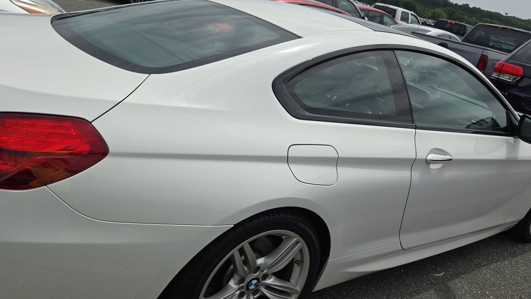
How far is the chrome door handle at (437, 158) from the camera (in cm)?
202.6
